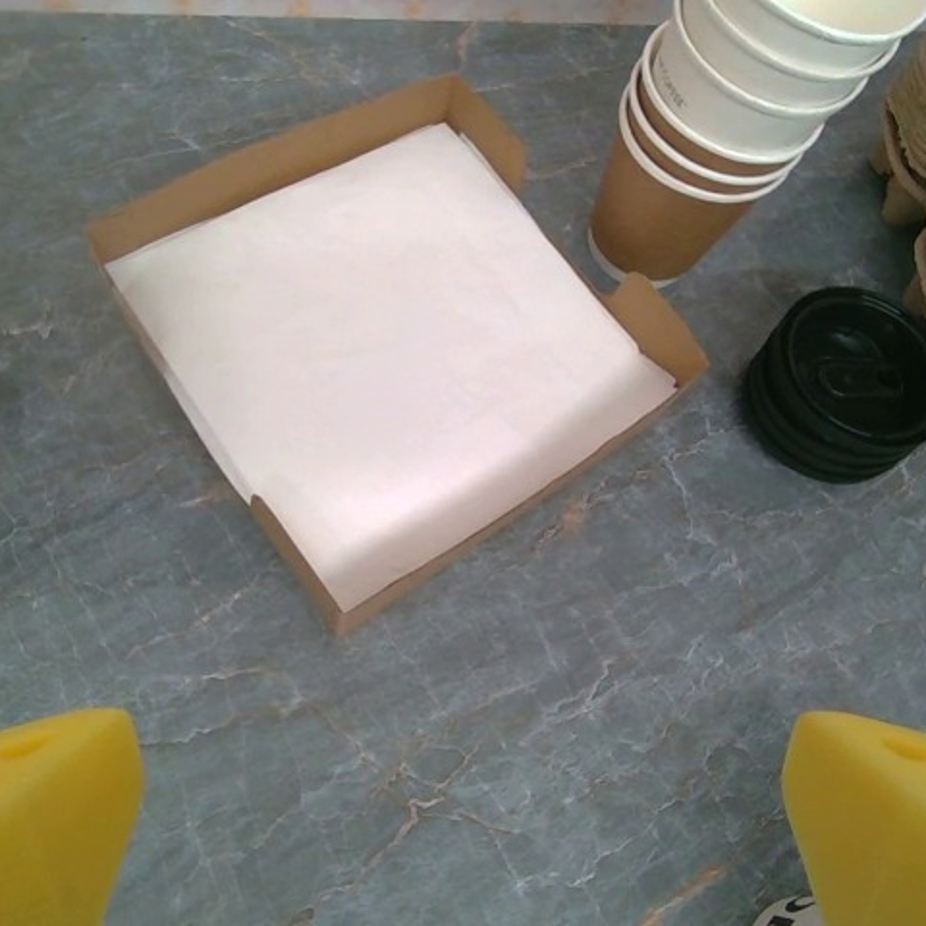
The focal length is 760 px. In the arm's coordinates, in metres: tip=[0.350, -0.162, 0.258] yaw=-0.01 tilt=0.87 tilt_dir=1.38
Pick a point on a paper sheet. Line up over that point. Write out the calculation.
Paper sheet: pixel (390, 361)
Spot straight below the gripper: (346, 775)
Offset right in the image ≈ 0.010 m
Offset up in the image ≈ 0.180 m
Image right, in the arm's axes = (cos(yaw), sin(yaw)) = (cos(-0.01), sin(-0.01)) = (1.000, -0.010)
Image up, in the arm's axes = (-sin(yaw), cos(yaw)) = (0.010, 1.000)
Move = offset right × image right + offset up × image up = 0.010 × (1.000, -0.010) + 0.180 × (0.010, 1.000) = (0.012, 0.180) m
Target = tip + move = (0.350, -0.162) + (0.012, 0.180) = (0.362, 0.018) m
Length of the move = √(0.012² + 0.180²) = 0.180 m
Lined up to begin with (within 0.02 m)? 0.180 ≥ 0.02, so no
